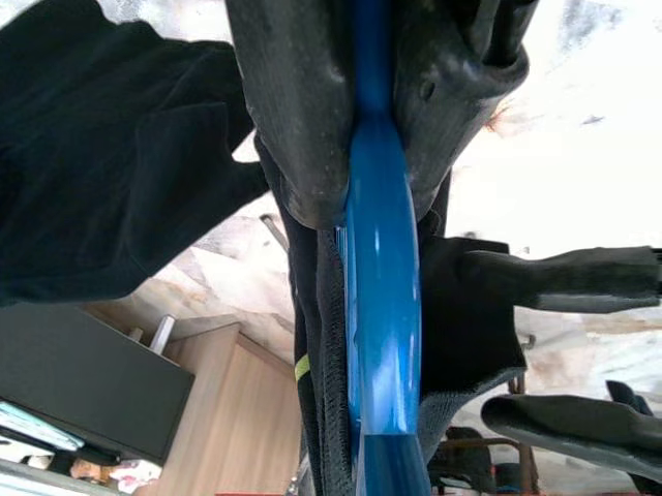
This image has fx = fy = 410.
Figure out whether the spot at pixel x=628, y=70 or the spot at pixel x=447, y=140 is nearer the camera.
spot at pixel x=447, y=140
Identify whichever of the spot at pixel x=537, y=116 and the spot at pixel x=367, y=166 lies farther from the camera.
spot at pixel x=537, y=116
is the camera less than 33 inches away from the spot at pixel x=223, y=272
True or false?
False
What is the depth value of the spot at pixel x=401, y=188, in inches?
2.4
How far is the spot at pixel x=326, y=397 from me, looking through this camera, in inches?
4.3
